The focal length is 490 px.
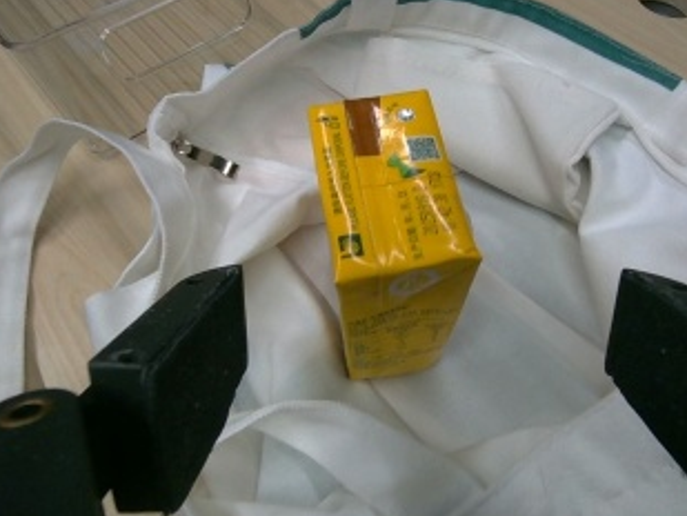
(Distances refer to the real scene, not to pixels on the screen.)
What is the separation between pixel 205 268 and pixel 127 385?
0.158 m

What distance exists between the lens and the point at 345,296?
13.6cm

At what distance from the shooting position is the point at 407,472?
14.5 cm

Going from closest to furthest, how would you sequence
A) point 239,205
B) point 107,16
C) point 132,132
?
point 239,205 < point 132,132 < point 107,16

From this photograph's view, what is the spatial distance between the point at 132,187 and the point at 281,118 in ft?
0.310

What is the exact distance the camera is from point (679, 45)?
320 millimetres

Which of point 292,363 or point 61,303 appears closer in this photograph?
point 292,363

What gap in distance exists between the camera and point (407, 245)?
0.429 feet

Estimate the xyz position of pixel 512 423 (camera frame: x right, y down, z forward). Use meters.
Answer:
(0.074, 0.073, 0.207)

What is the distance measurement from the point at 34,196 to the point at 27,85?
0.368ft

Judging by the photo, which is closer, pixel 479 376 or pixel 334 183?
pixel 334 183

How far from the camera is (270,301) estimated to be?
9.27 inches

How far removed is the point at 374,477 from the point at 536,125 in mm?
170

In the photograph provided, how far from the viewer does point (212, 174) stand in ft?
0.840

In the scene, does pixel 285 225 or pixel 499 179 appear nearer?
pixel 285 225

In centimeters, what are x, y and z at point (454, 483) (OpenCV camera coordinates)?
(3.2, 6.4, 13.5)

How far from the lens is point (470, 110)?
251mm

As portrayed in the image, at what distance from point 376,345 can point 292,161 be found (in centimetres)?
11.9

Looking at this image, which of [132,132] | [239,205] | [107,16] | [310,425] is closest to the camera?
[310,425]

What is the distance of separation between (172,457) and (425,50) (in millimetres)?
249

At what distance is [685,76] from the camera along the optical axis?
30.5 cm

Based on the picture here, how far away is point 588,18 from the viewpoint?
0.337m

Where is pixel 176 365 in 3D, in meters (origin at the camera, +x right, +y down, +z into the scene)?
(-0.024, 0.015, 0.071)
